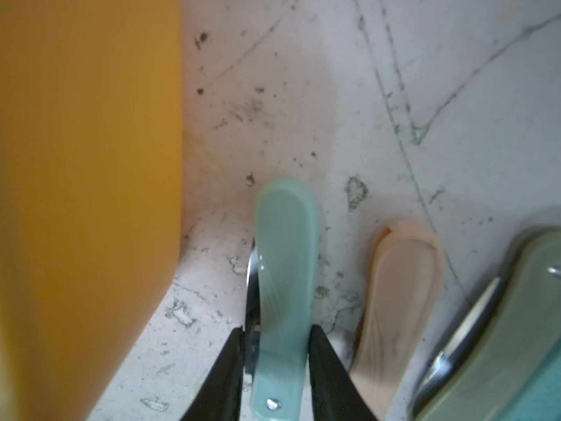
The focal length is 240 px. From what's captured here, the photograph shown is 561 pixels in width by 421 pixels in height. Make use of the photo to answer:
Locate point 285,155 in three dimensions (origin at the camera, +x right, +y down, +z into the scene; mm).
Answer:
(2, -17, 79)

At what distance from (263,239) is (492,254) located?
79mm

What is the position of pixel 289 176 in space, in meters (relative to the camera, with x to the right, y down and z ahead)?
(0.003, -0.011, 0.081)

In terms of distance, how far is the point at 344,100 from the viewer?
0.237ft

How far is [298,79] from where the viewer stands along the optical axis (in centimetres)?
7.2

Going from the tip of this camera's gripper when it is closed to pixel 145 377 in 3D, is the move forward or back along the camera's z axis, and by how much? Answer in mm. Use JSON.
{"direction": "forward", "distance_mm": 24}

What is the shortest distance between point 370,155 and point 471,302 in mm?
65

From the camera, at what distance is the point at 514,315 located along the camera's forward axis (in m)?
0.080

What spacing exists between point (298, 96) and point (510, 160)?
0.220 feet

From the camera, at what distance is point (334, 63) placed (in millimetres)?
69

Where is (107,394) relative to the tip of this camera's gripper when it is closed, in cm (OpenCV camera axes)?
(-9.3, 4.5, 3.2)

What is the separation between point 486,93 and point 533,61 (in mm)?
12

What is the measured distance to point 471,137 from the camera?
0.073 m

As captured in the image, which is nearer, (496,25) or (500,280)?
(496,25)

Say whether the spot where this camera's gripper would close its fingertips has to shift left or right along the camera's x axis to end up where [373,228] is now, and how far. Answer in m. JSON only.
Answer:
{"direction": "right", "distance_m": 0.035}

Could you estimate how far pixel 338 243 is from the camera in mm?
87

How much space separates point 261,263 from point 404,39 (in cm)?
7.7

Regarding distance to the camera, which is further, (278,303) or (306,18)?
(278,303)

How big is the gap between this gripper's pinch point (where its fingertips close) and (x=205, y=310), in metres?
0.033

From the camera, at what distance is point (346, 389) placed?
0.213 feet

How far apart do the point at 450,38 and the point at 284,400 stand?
12.6cm

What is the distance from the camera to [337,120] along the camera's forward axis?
74mm

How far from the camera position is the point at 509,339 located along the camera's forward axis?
0.272ft

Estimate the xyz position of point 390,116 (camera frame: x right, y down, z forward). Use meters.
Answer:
(0.033, -0.027, 0.073)
